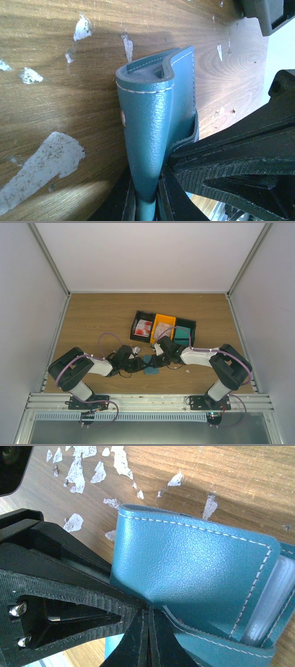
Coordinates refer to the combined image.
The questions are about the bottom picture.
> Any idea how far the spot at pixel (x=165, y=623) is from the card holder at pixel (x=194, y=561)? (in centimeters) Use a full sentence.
The vector from the spot at pixel (x=165, y=623) to the card holder at pixel (x=194, y=561) has a length of 2.9 centimeters.
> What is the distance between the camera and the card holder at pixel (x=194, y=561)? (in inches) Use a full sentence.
The range from the camera to the card holder at pixel (x=194, y=561) is 3.1 inches.
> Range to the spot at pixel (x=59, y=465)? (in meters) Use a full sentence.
The distance from the camera to the spot at pixel (x=59, y=465) is 0.164 meters.
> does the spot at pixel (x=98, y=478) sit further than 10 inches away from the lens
no
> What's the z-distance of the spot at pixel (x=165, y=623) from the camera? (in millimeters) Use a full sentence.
Seen from the camera, the spot at pixel (x=165, y=623) lies at a depth of 74 millimeters.
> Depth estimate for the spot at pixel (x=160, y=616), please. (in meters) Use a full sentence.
Along the camera's viewing axis, the spot at pixel (x=160, y=616) is 0.082 meters out.
